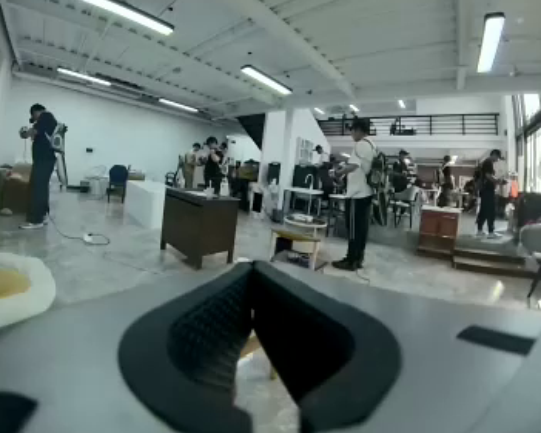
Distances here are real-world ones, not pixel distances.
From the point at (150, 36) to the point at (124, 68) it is 1.77 metres.
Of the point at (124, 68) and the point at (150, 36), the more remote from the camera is the point at (124, 68).
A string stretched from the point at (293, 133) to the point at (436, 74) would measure 3.12 metres.
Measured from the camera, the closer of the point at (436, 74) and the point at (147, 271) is the point at (147, 271).
